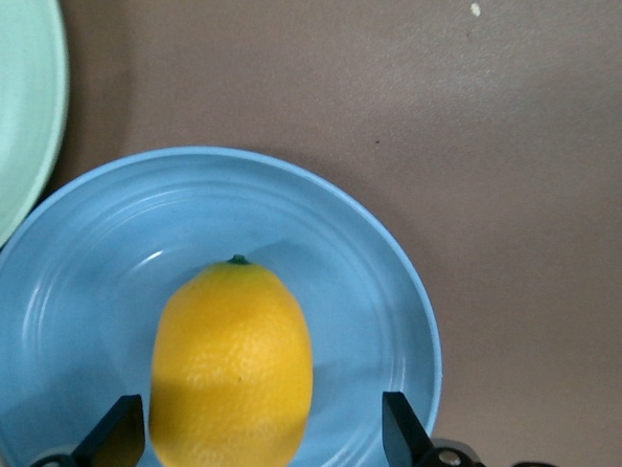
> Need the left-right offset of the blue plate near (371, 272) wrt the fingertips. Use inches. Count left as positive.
-1.8
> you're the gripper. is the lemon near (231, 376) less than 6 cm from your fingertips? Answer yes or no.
yes
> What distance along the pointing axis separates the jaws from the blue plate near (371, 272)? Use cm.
1.1
